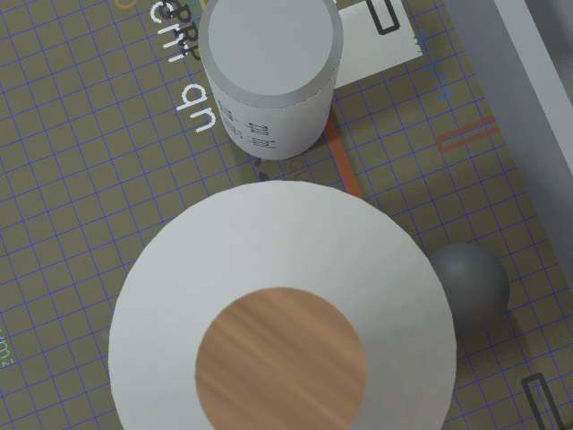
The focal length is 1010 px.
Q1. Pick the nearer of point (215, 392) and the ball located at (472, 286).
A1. Point (215, 392).

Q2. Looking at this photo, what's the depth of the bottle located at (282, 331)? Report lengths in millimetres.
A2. 176 mm.

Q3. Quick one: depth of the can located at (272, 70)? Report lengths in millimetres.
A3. 361 mm.

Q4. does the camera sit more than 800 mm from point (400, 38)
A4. Nope.

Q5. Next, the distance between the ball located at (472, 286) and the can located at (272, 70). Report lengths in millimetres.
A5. 147 mm.

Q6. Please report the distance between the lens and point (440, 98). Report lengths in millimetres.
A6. 496 mm.

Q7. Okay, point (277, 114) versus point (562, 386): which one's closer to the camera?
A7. Point (277, 114).

